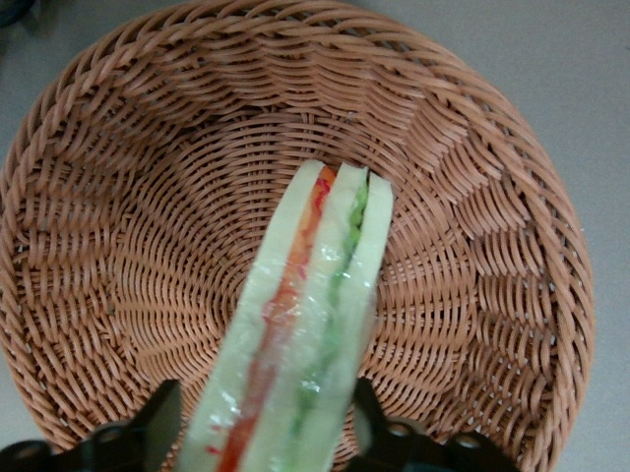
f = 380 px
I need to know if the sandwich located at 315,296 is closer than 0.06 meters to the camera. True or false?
false
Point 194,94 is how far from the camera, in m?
around 0.187 meters
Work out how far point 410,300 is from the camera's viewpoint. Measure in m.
around 0.204 meters
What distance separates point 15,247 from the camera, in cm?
around 19.7 centimeters
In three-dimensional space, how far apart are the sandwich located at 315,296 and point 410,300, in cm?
around 7.5 centimeters
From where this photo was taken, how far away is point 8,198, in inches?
around 7.3 inches
